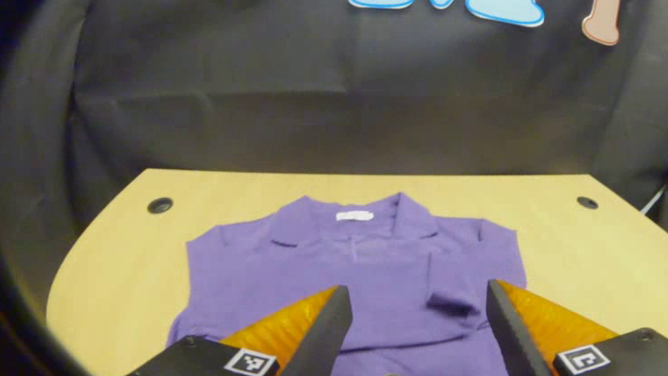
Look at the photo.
1. Is the gap between the camera and the purple collared garment seen at 383,269 smaller than 20 cm?
1. No
2. Yes
1.
2. between the spot at 309,70 and the wooden table seen at 635,260 which is further from camera
1. the wooden table seen at 635,260
2. the spot at 309,70
2.
3. Estimate the distance that separates the wooden table seen at 635,260 and the purple collared garment seen at 383,269.
1. 90.1 cm
2. 42.0 cm
2.
4. Range to the spot at 640,230?
1. 6.9 cm
2. 3.2 cm
3. 31.5 cm
4. 14.7 cm
3.
5. Any idea how far the spot at 241,348 is from the spot at 609,264?
1. 48.6 cm
2. 79.6 cm
1.
6. How much more remote from the camera is the spot at 504,142 than the spot at 241,348?
1. 12.6 cm
2. 45.0 cm
3. 23.8 cm
2.
